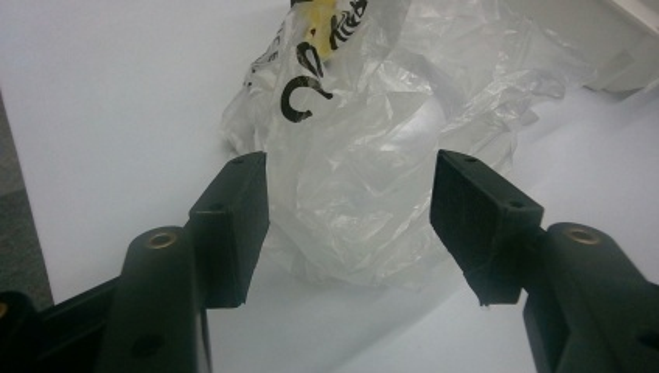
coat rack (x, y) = Not visible.
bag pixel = (366,179)
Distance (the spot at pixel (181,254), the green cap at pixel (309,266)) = Not found.
